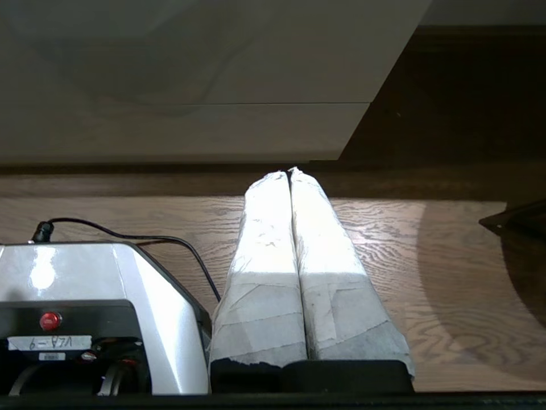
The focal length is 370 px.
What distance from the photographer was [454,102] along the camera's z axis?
3.068 feet

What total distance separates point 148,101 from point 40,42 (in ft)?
0.558

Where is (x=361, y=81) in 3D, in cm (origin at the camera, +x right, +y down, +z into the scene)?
(12.7, -17.8, 53.6)

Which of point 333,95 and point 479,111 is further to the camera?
point 479,111

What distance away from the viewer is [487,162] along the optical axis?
2.971 feet

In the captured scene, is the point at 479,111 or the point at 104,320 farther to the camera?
the point at 479,111

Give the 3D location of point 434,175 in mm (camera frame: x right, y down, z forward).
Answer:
(385, -71, 894)

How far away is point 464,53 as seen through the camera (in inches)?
38.12

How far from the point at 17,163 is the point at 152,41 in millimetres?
569

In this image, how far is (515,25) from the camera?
0.933 meters

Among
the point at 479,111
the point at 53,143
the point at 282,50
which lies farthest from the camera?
the point at 479,111

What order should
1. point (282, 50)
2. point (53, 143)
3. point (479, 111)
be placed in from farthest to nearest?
point (479, 111), point (53, 143), point (282, 50)

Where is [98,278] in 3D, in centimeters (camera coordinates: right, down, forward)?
(-27.6, 11.6, 56.7)

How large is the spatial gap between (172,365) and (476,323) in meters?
0.670

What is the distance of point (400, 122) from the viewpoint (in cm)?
92.0

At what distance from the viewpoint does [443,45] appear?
97.4cm

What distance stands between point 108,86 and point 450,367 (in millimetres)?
868

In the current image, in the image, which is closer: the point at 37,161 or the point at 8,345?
the point at 8,345

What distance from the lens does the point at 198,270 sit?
0.831 metres

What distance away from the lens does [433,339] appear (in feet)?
2.693

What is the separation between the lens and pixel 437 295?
33.01 inches

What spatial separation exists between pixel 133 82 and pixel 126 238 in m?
0.432

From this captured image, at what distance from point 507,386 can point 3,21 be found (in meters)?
1.078
